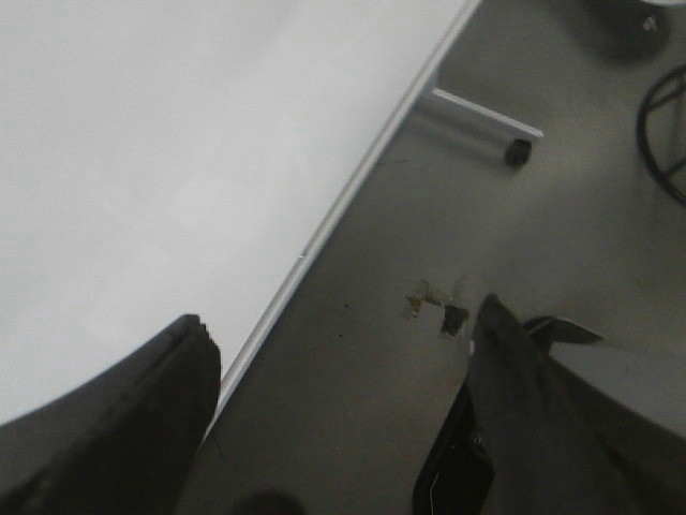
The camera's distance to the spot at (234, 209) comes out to 41.9 centimetres.
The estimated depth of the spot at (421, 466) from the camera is 103.2 centimetres.
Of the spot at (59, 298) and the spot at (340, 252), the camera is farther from the spot at (340, 252).
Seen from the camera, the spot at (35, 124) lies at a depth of 30.5 centimetres.
